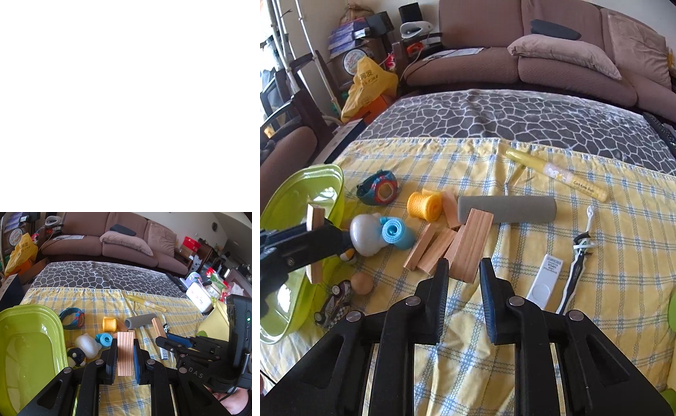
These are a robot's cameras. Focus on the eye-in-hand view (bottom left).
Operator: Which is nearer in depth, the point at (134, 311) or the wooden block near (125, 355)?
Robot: Pretty sure it's the wooden block near (125, 355).
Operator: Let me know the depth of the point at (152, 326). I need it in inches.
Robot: Close to 12 inches.
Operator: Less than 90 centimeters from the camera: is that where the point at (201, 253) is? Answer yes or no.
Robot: No.
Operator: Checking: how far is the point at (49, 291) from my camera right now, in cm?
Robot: Approximately 25 centimeters.
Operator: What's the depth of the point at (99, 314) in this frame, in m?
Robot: I'd estimate 0.26 meters.
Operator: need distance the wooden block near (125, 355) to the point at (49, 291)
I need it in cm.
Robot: I get 30 centimeters.
